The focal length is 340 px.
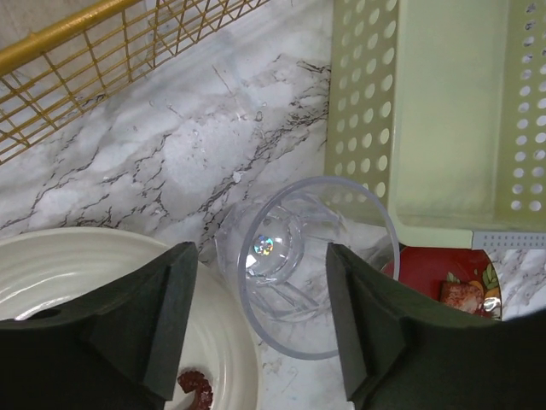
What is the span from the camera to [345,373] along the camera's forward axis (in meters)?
0.116

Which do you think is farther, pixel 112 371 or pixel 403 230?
pixel 403 230

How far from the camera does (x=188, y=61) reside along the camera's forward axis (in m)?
0.212

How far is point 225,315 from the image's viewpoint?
0.695 feet

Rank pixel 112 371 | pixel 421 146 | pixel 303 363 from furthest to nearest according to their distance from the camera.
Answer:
pixel 421 146
pixel 303 363
pixel 112 371

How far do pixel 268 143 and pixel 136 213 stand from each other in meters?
0.098

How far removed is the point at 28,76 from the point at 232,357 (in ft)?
0.661

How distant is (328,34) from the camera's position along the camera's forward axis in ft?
0.816

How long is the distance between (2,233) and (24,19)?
0.114m

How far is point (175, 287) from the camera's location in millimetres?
118

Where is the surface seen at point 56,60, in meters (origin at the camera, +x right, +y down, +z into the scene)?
(-0.121, -0.082, 0.182)

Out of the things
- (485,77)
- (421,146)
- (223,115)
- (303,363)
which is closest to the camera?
(223,115)

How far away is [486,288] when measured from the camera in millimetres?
305

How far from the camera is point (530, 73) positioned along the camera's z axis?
30.2 centimetres

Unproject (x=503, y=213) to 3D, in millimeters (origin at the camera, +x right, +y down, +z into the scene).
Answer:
(216, 5, 314)

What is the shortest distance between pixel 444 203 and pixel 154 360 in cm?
27.8

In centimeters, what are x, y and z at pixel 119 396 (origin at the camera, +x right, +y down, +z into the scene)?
(-3.7, 4.4, 7.8)

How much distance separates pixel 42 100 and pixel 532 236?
30.9cm

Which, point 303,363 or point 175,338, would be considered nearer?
point 175,338

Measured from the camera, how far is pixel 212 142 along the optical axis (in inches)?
8.62

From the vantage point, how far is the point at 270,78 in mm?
233

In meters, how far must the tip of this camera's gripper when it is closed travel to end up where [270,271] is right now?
0.092

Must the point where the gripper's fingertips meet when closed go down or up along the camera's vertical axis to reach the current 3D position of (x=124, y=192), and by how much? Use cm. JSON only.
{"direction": "up", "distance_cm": 2.9}

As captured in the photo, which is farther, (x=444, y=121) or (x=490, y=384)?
(x=444, y=121)

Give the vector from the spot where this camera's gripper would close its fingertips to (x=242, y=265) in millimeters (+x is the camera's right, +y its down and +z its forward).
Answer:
(-7, 4, -11)

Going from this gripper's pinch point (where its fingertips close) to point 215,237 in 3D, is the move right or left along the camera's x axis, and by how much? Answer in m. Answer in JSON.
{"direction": "left", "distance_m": 0.033}

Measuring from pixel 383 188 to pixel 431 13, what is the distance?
20.2 cm
